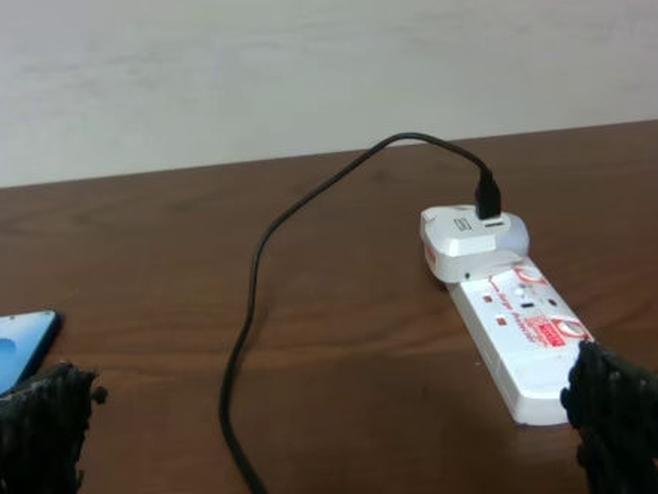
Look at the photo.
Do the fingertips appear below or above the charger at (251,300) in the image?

below

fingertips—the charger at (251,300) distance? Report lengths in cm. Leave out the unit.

26.9

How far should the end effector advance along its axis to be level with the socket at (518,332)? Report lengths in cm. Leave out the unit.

16.7

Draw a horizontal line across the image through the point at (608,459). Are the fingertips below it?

no

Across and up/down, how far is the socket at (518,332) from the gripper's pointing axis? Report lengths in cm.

12.3 to the right / 11.0 down

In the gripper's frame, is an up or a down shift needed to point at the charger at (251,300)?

down

